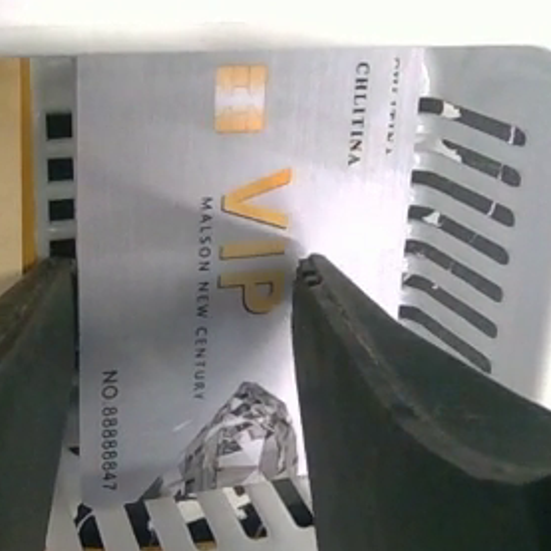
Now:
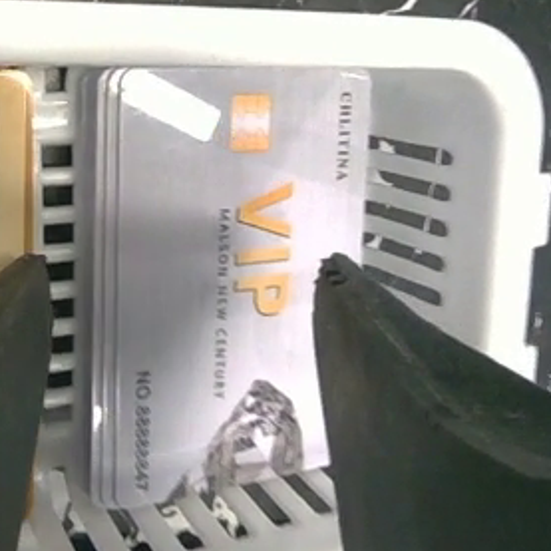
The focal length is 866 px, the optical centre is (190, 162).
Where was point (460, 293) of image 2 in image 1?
[521, 284]
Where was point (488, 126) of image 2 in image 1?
out of view
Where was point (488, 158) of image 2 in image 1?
out of view
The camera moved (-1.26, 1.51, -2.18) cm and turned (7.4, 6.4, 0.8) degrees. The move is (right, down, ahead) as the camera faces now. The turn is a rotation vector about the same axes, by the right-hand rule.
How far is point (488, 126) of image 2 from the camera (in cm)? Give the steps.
Same point in image 1: out of view, so can't triangulate
Depth by eye ~ 16.4 cm
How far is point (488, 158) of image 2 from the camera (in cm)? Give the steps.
Same point in image 1: out of view, so can't triangulate
Depth by eye ~ 16.5 cm
